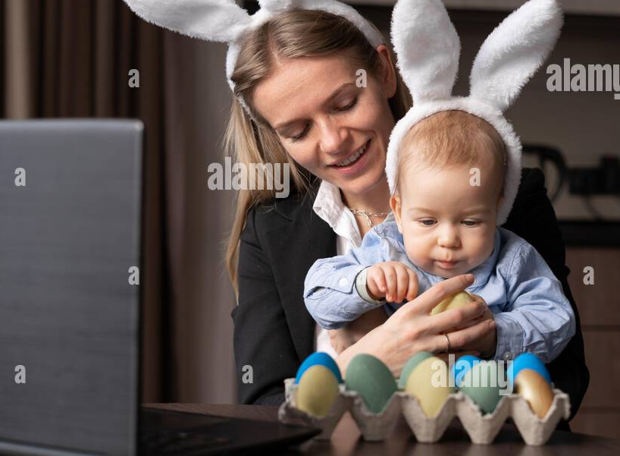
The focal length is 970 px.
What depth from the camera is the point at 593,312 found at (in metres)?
3.14

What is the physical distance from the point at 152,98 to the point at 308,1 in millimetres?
1639

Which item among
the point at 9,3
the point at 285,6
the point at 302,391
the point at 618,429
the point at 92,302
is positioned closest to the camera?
the point at 92,302

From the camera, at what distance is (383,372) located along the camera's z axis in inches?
34.6

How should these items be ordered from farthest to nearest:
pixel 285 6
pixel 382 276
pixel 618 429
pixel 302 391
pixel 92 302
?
pixel 618 429 → pixel 285 6 → pixel 382 276 → pixel 302 391 → pixel 92 302

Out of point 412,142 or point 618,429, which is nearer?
point 412,142

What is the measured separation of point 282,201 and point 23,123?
1063 millimetres

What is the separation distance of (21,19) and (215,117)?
76 cm

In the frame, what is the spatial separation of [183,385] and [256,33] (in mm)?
1956

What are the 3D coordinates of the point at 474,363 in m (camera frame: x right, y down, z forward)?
(0.15, 0.12, 0.90)

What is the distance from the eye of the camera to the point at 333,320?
1.31 meters

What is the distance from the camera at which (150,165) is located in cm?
310

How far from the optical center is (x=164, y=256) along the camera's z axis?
3.19m

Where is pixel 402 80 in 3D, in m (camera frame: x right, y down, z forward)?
(0.15, -0.25, 1.63)

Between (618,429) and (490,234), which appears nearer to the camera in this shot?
(490,234)

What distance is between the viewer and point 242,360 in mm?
1574

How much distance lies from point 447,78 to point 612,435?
220 cm

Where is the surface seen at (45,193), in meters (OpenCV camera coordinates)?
(-0.18, -0.02, 0.66)

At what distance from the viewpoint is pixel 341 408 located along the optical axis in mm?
852

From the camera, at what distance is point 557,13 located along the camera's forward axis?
117 cm

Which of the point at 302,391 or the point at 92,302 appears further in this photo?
the point at 302,391

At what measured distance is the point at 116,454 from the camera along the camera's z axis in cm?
65

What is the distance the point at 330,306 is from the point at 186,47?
2.06m
